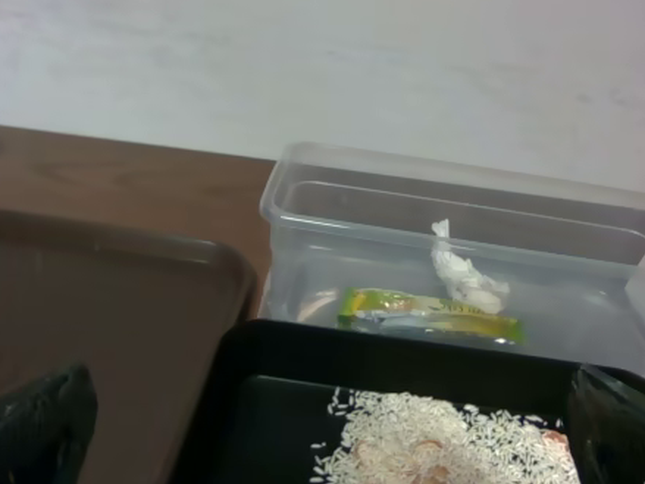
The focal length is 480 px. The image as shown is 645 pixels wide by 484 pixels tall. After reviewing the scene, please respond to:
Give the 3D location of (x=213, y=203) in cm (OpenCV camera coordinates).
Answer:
(-11.5, -4.1, 50.7)

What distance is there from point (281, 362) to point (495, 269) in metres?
0.157

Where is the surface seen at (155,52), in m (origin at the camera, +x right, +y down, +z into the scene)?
(-0.199, -0.226, 0.561)

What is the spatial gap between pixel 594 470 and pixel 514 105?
55.4cm

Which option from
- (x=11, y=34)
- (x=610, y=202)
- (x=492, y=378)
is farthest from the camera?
(x=11, y=34)

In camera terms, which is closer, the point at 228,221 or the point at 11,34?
the point at 228,221

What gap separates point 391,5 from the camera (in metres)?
0.519

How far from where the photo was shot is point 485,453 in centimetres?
28.0

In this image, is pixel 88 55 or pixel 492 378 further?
pixel 88 55

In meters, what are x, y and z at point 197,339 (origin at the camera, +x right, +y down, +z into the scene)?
(-0.087, 0.068, 0.335)

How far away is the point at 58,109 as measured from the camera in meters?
0.605

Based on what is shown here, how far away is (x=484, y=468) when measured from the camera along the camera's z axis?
0.271m

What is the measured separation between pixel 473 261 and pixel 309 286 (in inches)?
4.50

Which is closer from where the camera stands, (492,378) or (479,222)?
(492,378)

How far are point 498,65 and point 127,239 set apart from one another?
1.455ft

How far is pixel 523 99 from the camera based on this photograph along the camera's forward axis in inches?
22.08

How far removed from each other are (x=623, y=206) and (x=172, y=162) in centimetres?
47.7

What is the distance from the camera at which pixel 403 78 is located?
0.558 m

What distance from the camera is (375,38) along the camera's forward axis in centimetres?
53.7

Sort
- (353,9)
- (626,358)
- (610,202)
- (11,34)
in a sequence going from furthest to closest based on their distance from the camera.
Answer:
(11,34)
(353,9)
(610,202)
(626,358)

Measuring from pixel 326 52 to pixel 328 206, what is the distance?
0.239 m

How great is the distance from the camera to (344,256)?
31.5cm

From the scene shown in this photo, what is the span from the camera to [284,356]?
30.7 centimetres
